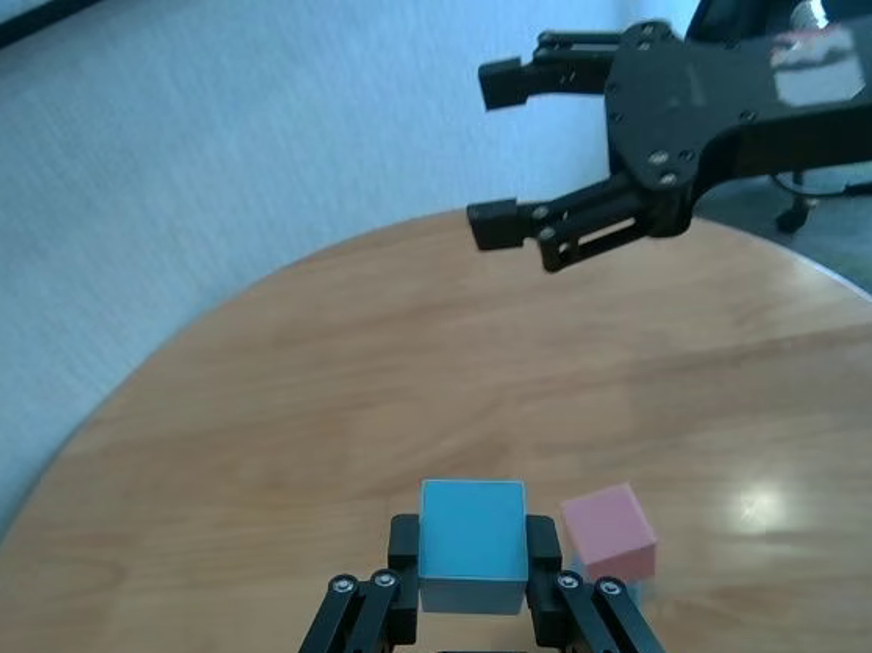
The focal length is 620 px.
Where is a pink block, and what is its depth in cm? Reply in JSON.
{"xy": [608, 530], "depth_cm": 24.8}
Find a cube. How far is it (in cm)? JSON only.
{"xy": [474, 519], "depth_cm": 17.0}
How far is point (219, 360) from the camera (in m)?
0.501
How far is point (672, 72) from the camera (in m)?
0.217
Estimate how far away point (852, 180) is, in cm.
165.3
